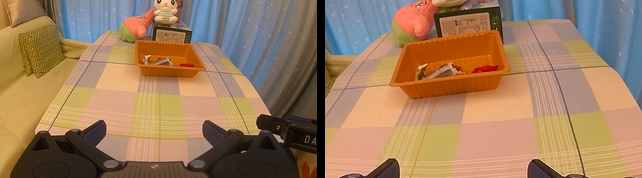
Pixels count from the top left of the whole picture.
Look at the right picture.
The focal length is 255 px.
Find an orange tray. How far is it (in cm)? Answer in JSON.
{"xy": [448, 86], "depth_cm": 57.4}
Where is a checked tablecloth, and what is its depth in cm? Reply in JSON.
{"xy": [491, 132], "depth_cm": 48.0}
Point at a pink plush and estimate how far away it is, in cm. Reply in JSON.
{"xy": [412, 24], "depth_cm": 81.0}
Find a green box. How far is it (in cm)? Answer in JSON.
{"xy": [469, 22], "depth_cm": 74.4}
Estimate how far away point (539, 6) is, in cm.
100.1
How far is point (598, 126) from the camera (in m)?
0.442
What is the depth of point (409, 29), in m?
0.815
